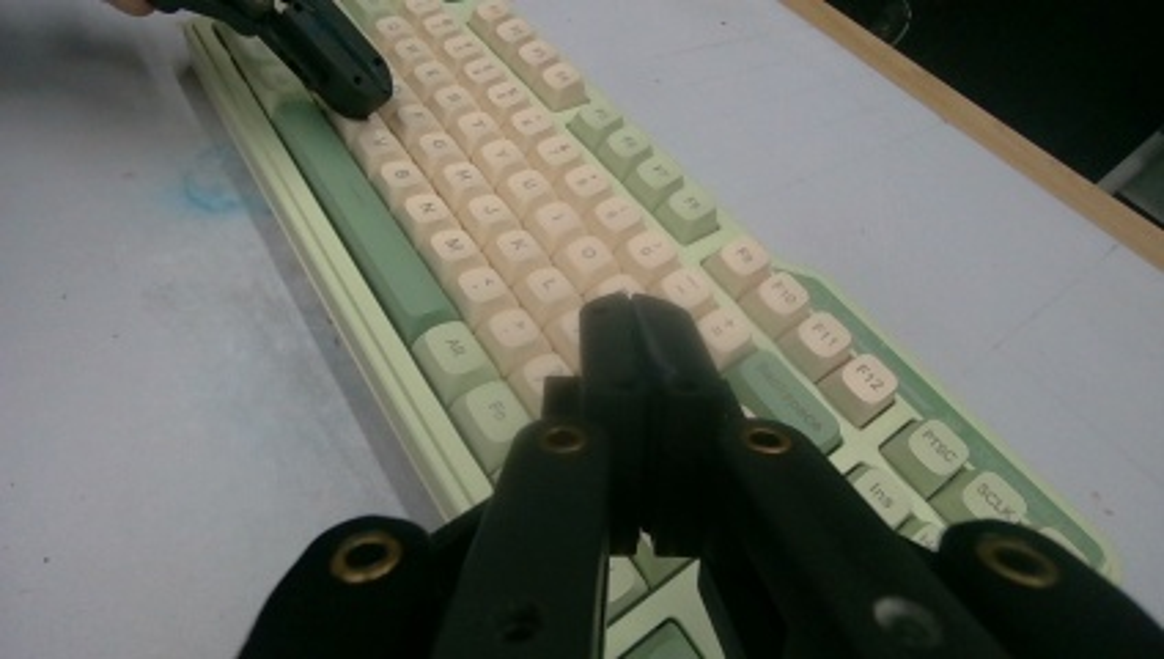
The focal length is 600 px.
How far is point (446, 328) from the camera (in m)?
0.176
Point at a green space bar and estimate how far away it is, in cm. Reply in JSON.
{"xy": [413, 300], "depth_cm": 18.0}
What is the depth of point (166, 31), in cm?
27.9
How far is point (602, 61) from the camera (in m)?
0.343
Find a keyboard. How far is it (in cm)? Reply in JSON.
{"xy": [479, 210], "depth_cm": 20.5}
